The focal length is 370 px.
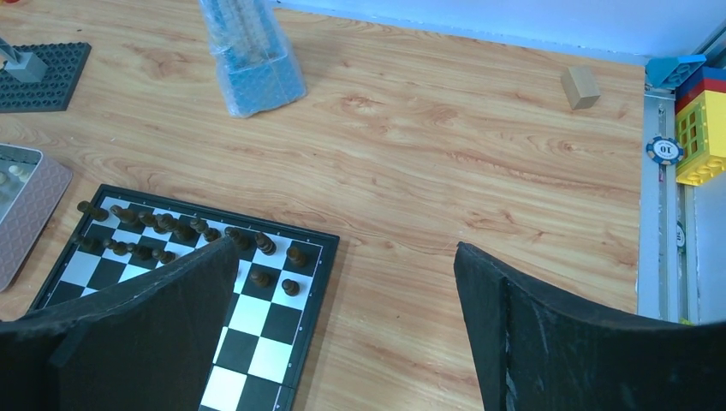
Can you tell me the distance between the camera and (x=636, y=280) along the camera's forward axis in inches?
15.14

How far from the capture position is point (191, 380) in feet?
0.36

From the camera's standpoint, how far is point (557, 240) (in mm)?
408

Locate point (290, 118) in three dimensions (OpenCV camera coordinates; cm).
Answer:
(-9.4, -11.6, 50.4)

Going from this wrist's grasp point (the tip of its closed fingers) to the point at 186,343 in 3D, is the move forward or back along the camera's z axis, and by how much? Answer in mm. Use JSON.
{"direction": "back", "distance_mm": 44}

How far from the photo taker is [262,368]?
36.0 centimetres

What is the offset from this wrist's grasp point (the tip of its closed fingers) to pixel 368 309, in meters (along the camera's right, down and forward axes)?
(0.016, 0.096, 0.245)

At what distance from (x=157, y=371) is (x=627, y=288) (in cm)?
44.4

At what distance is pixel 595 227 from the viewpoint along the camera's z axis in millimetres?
410

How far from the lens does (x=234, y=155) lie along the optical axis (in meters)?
0.49

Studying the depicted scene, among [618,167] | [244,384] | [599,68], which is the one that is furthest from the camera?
[599,68]

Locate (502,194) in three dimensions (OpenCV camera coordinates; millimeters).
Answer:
(170, -10, 435)

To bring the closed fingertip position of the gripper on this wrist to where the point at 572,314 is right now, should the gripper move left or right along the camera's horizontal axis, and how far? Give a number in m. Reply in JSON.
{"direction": "right", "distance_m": 0.049}

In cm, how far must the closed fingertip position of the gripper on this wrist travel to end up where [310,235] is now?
26.7

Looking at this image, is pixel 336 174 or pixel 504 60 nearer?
pixel 336 174

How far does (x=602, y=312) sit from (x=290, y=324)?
13.30 inches

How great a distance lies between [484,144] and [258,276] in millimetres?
313

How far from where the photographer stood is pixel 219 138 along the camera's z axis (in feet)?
1.64

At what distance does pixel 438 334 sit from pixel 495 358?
0.29m

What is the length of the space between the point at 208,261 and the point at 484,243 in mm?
350

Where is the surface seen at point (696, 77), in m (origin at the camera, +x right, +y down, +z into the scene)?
(0.428, -0.160, 0.463)

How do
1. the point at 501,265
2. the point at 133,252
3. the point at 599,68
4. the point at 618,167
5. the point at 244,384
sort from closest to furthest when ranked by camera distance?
the point at 501,265 → the point at 244,384 → the point at 133,252 → the point at 618,167 → the point at 599,68

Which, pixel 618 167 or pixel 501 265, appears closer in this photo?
pixel 501 265

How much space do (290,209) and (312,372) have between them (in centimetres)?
18.5

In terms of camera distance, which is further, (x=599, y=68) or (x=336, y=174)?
(x=599, y=68)

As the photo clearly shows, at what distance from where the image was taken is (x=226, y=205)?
0.46 meters

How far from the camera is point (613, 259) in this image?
1.296 feet
